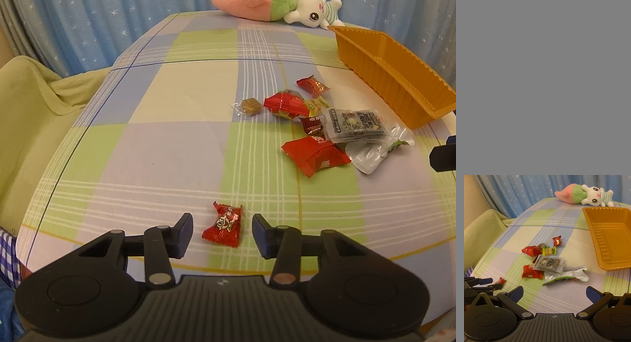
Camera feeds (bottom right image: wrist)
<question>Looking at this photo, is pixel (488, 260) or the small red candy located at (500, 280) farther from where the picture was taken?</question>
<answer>Pixel (488, 260) is deeper.</answer>
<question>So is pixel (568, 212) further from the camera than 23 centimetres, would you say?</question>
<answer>yes</answer>
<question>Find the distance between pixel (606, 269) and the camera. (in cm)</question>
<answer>Around 16 centimetres.</answer>
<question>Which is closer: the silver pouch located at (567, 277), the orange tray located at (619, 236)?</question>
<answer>The silver pouch is nearer.</answer>
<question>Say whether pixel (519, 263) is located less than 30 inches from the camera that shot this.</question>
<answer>yes</answer>
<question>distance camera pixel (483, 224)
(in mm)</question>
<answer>The camera is 1032 millimetres from pixel (483, 224).</answer>
